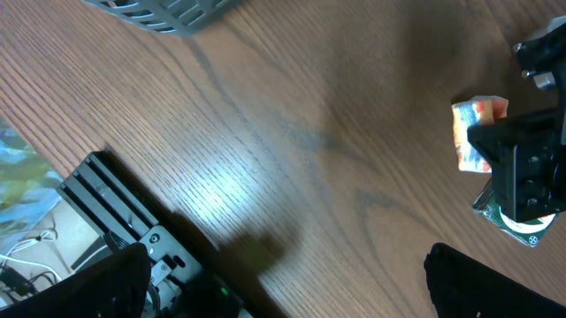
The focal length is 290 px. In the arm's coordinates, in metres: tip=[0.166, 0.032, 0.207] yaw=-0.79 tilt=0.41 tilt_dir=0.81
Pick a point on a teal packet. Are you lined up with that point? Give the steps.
Teal packet: at (527, 232)
Where the gripper would land: (287, 179)
Gap right in the image: about 0.241 m
Gap up in the image: about -0.048 m
Image right, in the arm's axes = (cos(yaw), sin(yaw)) = (cos(-0.79), sin(-0.79)) = (0.704, -0.710)
Image up, in the arm's axes = (-sin(yaw), cos(yaw)) = (0.710, 0.704)
Move = gap right * image right + gap up * image up = 0.241 * (0.704, -0.710) + (-0.048) * (0.710, 0.704) = (0.136, -0.205) m
Target = tip + move = (0.166, 0.032) + (0.136, -0.205) = (0.302, -0.173) m
Distance to move = sqrt(0.136^2 + (-0.205)^2) = 0.246 m
Lined up (within 0.02 m)? 0.246 >= 0.02, so no
